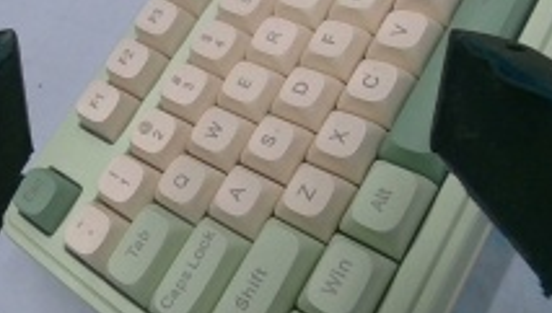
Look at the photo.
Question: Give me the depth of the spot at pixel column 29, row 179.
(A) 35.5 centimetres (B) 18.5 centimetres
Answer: B

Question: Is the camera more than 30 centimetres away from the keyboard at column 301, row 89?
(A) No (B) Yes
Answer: A

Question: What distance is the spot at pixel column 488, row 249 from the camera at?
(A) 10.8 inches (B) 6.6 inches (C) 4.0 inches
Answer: B

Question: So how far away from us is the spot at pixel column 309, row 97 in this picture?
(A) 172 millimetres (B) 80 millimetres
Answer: A

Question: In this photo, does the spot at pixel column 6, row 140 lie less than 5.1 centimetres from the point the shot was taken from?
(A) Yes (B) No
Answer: B

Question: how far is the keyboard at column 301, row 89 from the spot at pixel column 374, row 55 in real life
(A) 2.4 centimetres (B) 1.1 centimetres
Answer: A

